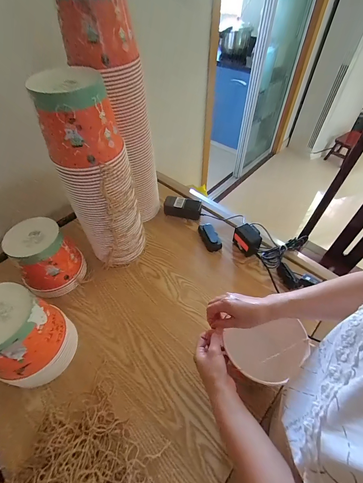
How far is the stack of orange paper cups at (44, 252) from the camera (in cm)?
64.4
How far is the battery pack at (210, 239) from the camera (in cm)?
79.5
